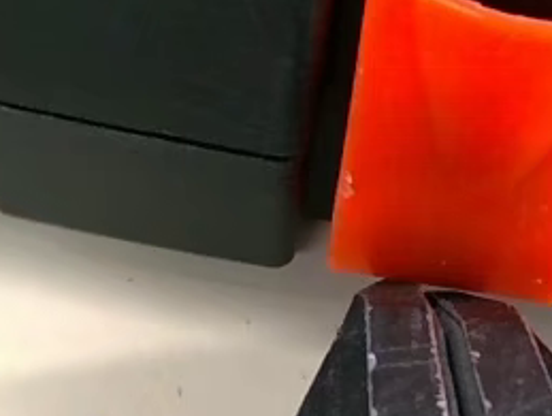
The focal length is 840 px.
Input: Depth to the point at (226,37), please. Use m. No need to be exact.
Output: 0.08
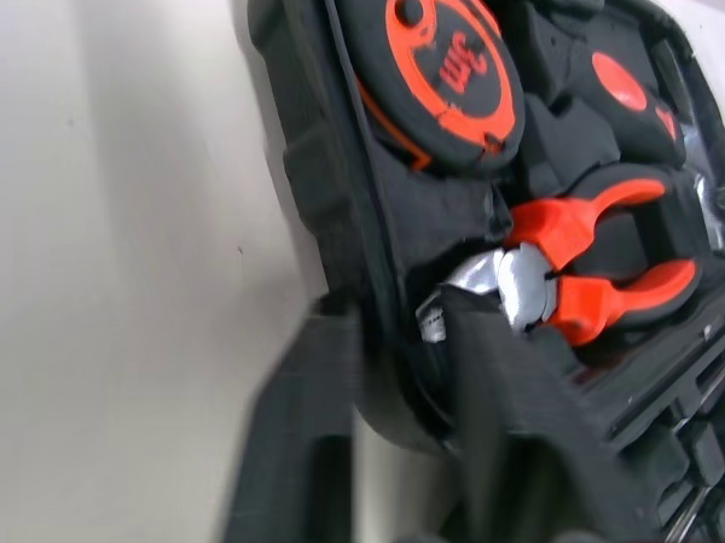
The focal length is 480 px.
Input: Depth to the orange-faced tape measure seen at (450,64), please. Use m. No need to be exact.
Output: 0.12
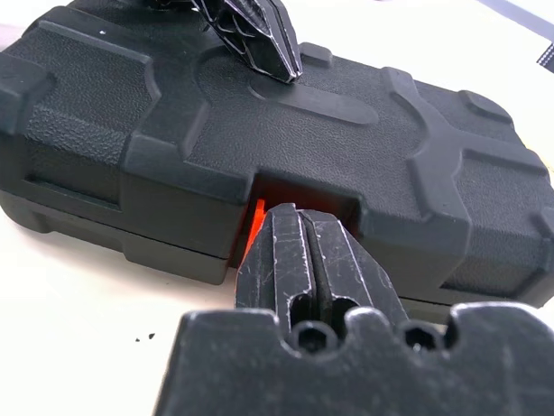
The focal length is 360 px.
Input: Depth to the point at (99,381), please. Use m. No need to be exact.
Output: 0.12
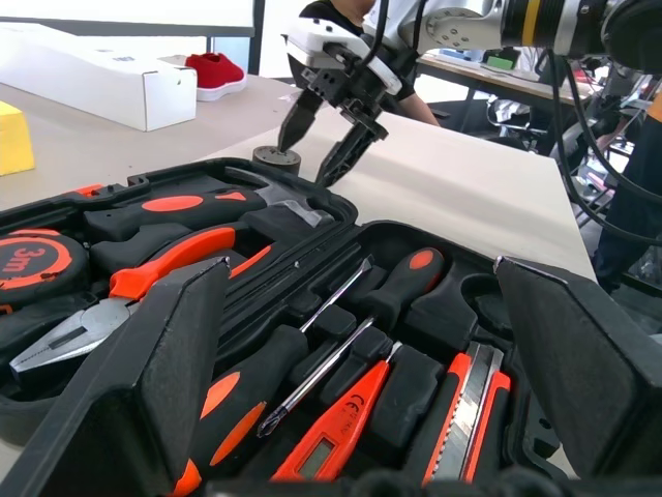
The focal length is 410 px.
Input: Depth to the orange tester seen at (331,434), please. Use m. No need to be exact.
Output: 0.15
